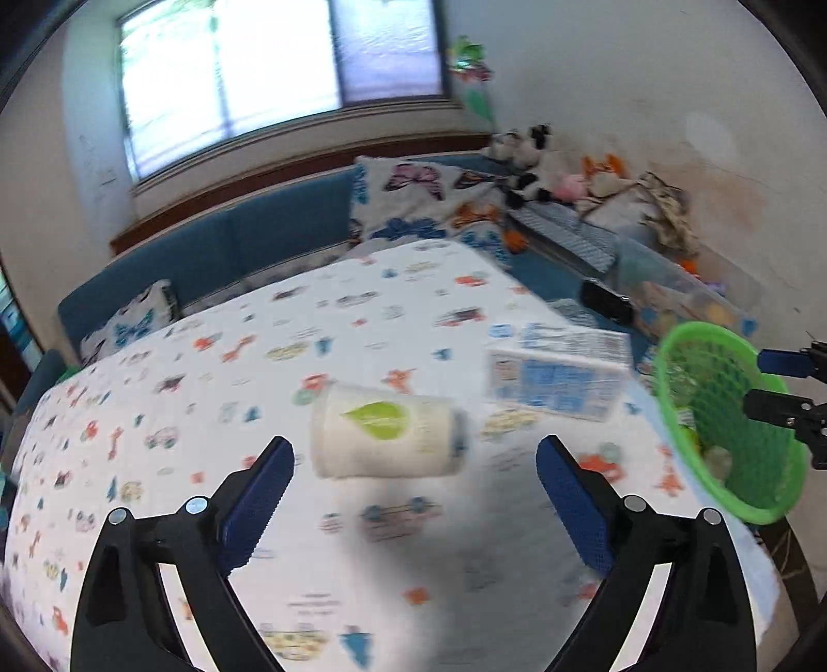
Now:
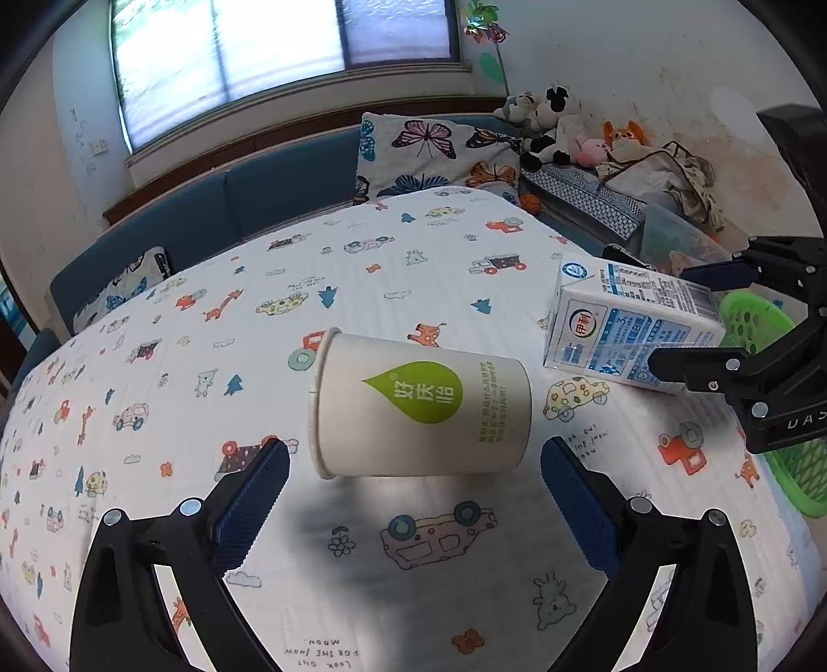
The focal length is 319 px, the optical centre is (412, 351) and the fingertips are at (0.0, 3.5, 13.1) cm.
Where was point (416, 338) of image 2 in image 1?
[388, 381]
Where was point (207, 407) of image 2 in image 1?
[231, 431]
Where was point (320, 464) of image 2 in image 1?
[318, 470]
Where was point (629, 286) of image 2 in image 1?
[544, 340]
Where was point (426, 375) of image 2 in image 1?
[383, 411]
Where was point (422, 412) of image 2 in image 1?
[380, 434]
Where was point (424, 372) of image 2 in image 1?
[382, 409]
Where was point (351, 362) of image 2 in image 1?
[339, 402]
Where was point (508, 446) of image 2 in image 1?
[437, 457]
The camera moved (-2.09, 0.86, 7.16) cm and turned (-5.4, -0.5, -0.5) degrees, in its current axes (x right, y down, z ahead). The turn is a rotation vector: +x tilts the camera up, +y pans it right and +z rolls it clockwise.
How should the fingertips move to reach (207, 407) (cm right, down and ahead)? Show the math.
Match in image 1: (231, 431)
Lens distortion: large, but it mostly cancels out here
With the camera's turn undone = (231, 431) rotated by (5.4, 0.5, 0.5) degrees = (237, 398)
Disparity in x = 237 − 207 = 30 px
Pixels from centre = 237 − 412 = -175 px
Depth = (focal length × move right − pixels from centre × move ahead) / disparity = (319 × (-2.09) − (-175) × 7.16) / 30 = (-666.71 − (-1253)) / 30 = 586.29 / 30 = 19.5 cm
Right of the camera ≈ -15.0 cm
Down from the camera ≈ 4.0 cm
Offset = (right, down, depth) − fingertips = (-15.0, 4.0, 19.5) − (0.0, 3.5, 13.1) = (-15.0, 0.5, 6.4) cm
Would the fingertips close on that exact spot? no
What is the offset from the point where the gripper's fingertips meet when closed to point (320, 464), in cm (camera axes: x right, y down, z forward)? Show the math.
Match in image 1: (318, 470)
Lens distortion: too large to triangulate
Depth by eye ≈ 11.4 cm
Right of the camera ≈ -3.6 cm
Down from the camera ≈ 4.3 cm
Offset = (right, down, depth) − fingertips = (-3.6, 4.3, 11.4) − (0.0, 3.5, 13.1) = (-3.6, 0.8, -1.7) cm
Would the fingertips close on that exact spot? maybe
